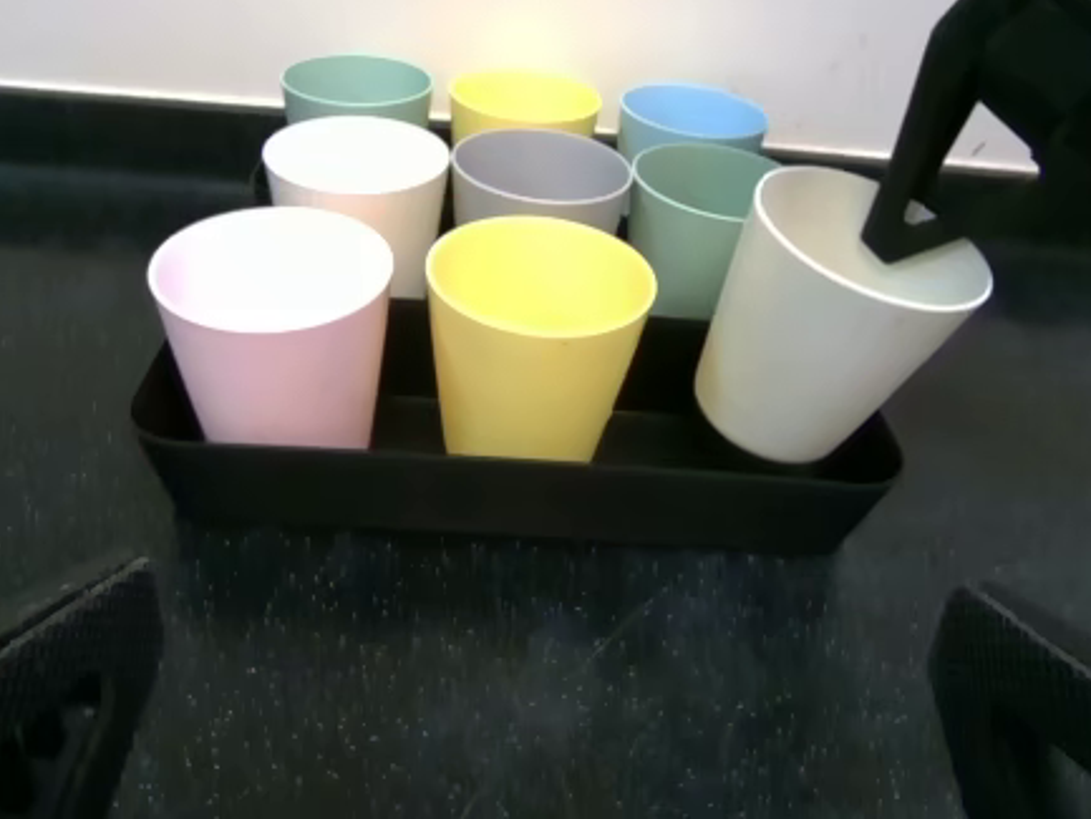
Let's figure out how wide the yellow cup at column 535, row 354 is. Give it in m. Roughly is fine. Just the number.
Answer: 0.07
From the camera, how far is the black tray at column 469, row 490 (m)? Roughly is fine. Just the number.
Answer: 0.27
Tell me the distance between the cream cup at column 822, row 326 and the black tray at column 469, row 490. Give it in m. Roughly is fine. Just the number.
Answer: 0.12
